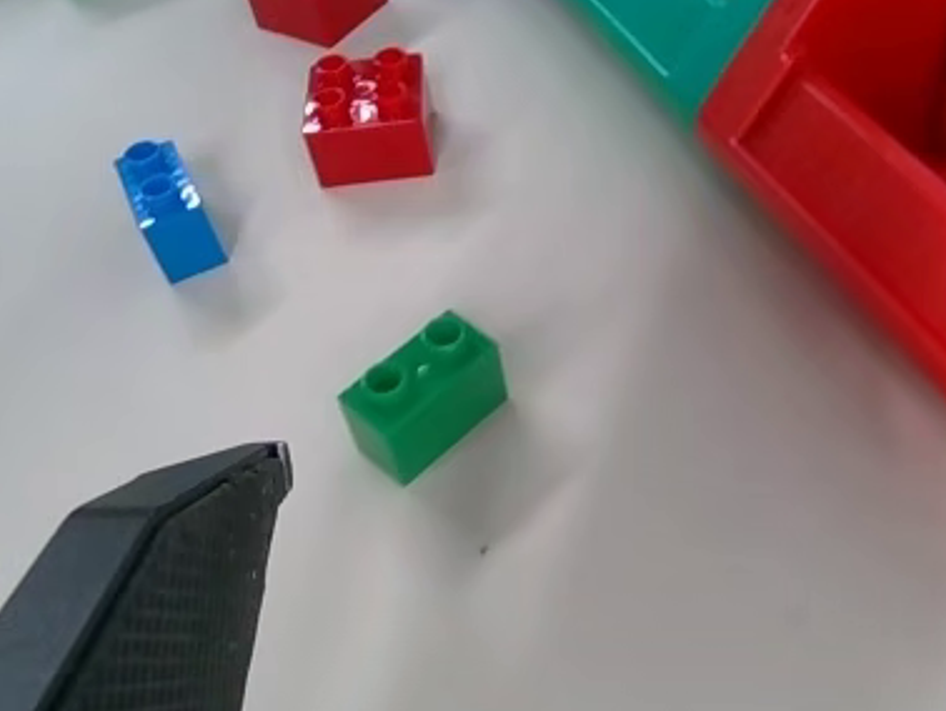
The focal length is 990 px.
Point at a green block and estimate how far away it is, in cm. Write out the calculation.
Location: (426, 396)
Edges: (360, 451), (492, 339)
Apparent size = √((492 - 360)² + (451 - 339)²) = 173 px
Real size ≈ 3.7 cm
Depth = focal length · real size / apparent size = 990 · 3.7 / 173 = 21.2 cm
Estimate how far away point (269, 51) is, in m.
0.321
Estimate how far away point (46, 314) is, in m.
0.252
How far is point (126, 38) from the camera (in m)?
0.332
